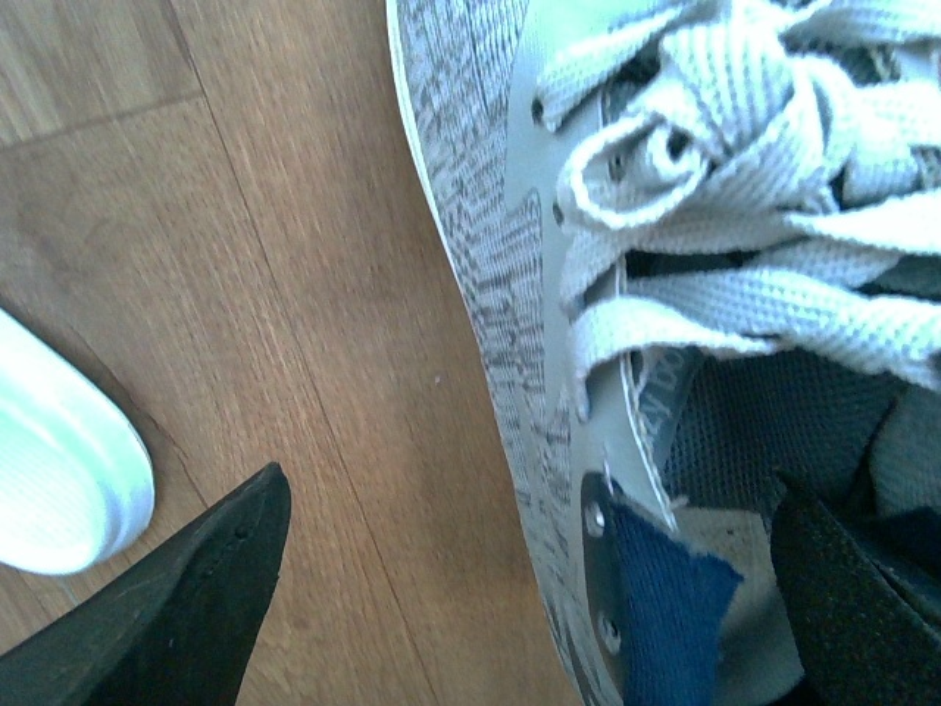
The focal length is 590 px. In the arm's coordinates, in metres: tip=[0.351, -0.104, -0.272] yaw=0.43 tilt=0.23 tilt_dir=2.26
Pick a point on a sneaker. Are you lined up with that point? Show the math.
Sneaker: at (684, 194)
Where the gripper would land: (519, 466)
Gap right in the image ≈ 0.013 m
Gap up in the image ≈ 0.050 m
Image right, in the arm's axes = (cos(yaw), sin(yaw)) = (cos(0.43), sin(0.43)) = (0.909, 0.417)
Image up, in the arm's axes = (-sin(yaw), cos(yaw)) = (-0.417, 0.909)
Move = gap right · image right + gap up · image up = 0.013 · (0.909, 0.417) + 0.050 · (-0.417, 0.909) = (-0.009, 0.051) m
Target = tip + move = (0.351, -0.104) + (-0.009, 0.051) = (0.342, -0.053) m
Distance to move = √((-0.009)² + 0.051²) = 0.052 m
Lined up (within 0.02 m)? 0.052 ≥ 0.02, so no
